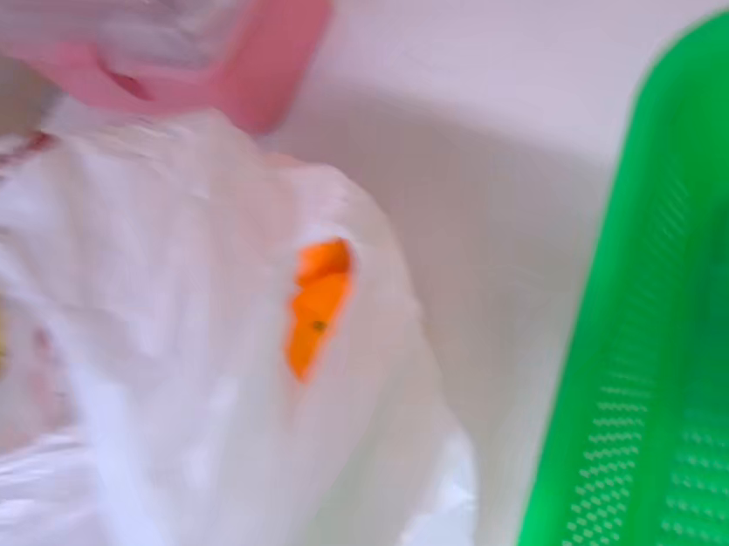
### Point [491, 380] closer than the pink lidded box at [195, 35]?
Yes.

